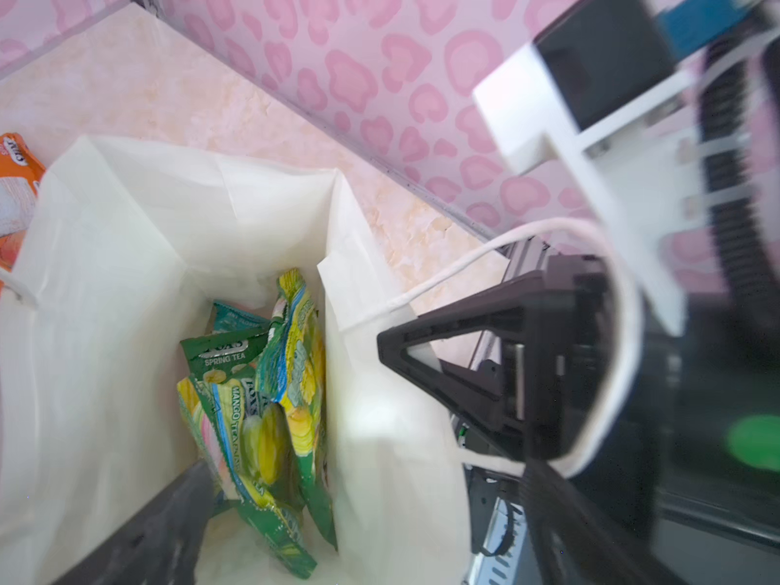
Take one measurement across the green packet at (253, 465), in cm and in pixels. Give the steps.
Actual size ~ 16.9 cm
Edge pixels: (222, 333), (274, 552)
Apparent size = sqrt((274 - 222)**2 + (552 - 333)**2) = 225 px
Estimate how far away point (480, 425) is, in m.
0.138
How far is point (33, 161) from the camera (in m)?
0.386
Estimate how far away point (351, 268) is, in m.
0.171
